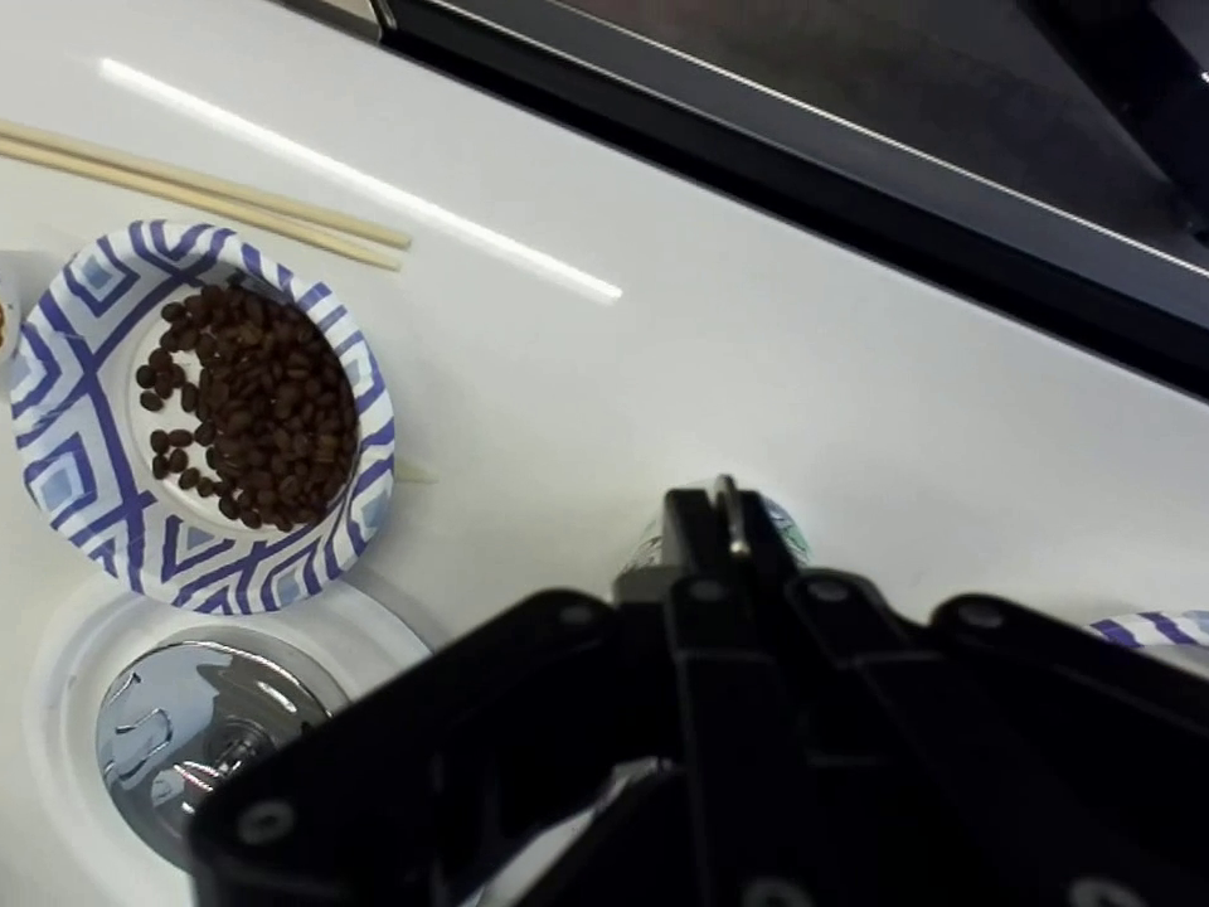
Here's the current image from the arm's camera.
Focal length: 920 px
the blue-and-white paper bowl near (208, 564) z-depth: 37 centimeters
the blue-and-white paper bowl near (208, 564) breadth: 15 centimeters
